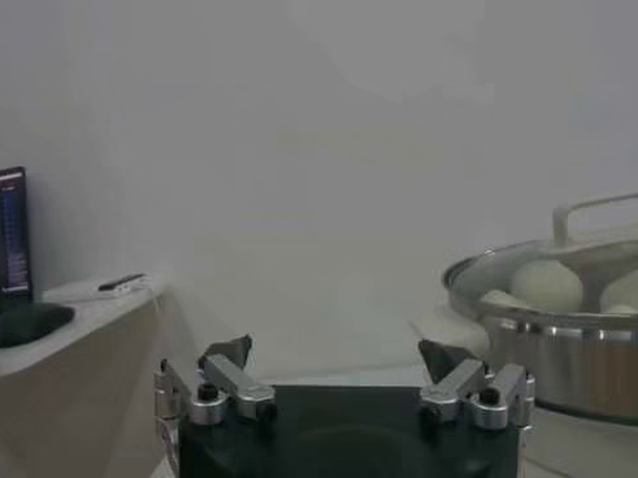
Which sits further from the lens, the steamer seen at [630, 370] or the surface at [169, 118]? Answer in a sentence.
Between the surface at [169, 118] and the steamer seen at [630, 370], the more distant from the lens is the surface at [169, 118].

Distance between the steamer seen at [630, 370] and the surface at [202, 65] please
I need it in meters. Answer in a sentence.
The real-world distance between the steamer seen at [630, 370] and the surface at [202, 65] is approximately 0.753 meters.

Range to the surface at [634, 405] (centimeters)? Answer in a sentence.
The surface at [634, 405] is at a depth of 26.8 centimeters.

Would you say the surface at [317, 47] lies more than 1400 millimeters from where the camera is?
no

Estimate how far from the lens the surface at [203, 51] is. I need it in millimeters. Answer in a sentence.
In this image, the depth of the surface at [203, 51] is roughly 763 millimeters.

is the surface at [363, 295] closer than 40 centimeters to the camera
no

